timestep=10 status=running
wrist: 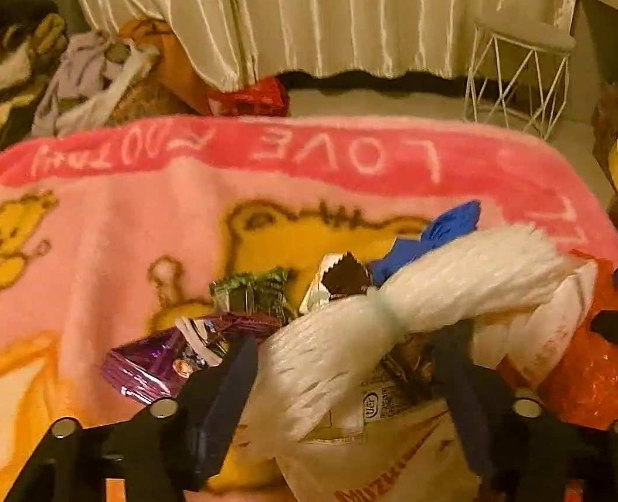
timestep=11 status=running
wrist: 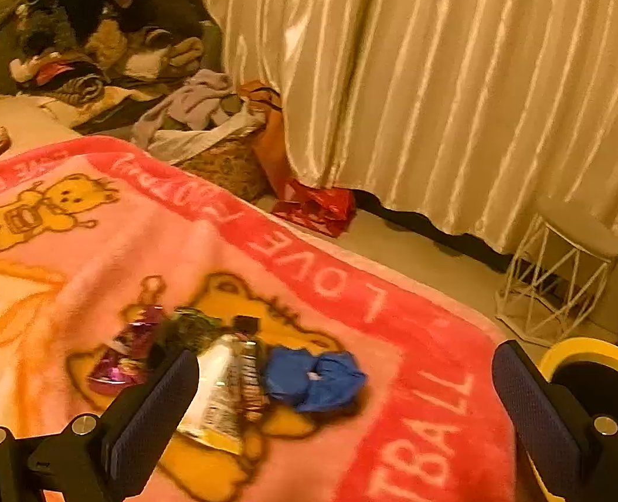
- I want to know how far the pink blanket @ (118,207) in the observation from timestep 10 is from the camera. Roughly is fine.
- Around 11 inches.
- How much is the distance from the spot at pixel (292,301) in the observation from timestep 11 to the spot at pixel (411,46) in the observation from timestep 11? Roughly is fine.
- Around 48 inches.
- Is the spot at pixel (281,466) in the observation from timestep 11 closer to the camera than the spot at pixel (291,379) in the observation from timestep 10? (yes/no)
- No.
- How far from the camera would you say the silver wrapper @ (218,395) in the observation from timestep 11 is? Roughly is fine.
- Around 9 inches.
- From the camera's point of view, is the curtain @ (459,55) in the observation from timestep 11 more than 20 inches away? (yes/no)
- Yes.
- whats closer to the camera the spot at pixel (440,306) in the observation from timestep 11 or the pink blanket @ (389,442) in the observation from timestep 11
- The pink blanket @ (389,442) in the observation from timestep 11.
